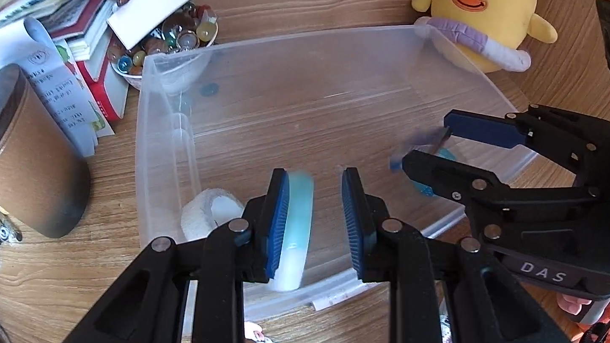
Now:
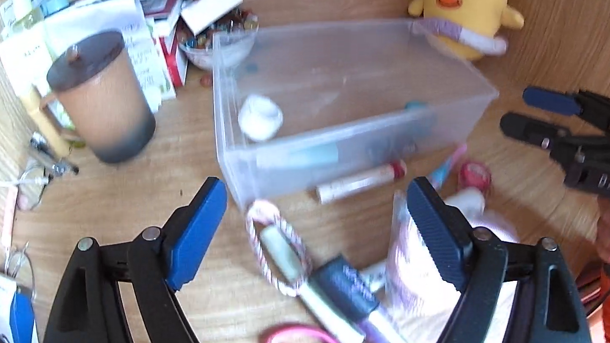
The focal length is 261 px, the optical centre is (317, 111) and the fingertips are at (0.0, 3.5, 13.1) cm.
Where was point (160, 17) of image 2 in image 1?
[73, 36]
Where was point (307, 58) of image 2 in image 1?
[283, 76]
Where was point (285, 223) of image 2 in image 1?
[270, 340]
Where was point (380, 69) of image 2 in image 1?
[382, 89]
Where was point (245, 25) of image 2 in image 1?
[199, 30]
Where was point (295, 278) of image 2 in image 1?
out of view
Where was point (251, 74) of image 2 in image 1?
[208, 99]
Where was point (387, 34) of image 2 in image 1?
[391, 42]
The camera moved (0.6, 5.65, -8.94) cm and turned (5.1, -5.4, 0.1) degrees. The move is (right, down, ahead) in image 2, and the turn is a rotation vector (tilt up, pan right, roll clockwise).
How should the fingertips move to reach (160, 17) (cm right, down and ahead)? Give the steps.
Same point in image 1: (73, 36)
Lens distortion: large, but it mostly cancels out here
With the camera's turn undone = (73, 36) rotated by (-5.1, 5.4, -0.1) degrees = (120, 66)
Disparity in y = 66 - 17 = 49 px
Pixels from centre = 66 - 111 = -45 px
Depth = (focal length * move down - pixels from centre * move ahead) / disparity = (261 * 5.65 - (-45) * (-8.94)) / 49 = (1474.65 - 402.3) / 49 = 1072.35 / 49 = 21.9 cm
Right of the camera: about -16.1 cm
Down from the camera: about -9.6 cm
From the fingertips = (right, down, depth) - fingertips = (-16.1, -9.6, 21.9) - (0.0, 3.5, 13.1) = (-16.1, -13.1, 8.8) cm
Between the fingers? no
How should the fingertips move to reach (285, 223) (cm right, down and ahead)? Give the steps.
Same point in image 1: (270, 340)
Lens distortion: too large to triangulate
Estimated depth: about 18.3 cm
Right of the camera: about -2.4 cm
Down from the camera: about 8.4 cm
From the fingertips = (right, down, depth) - fingertips = (-2.4, 8.4, 18.3) - (0.0, 3.5, 13.1) = (-2.4, 4.9, 5.2) cm
Between the fingers? no
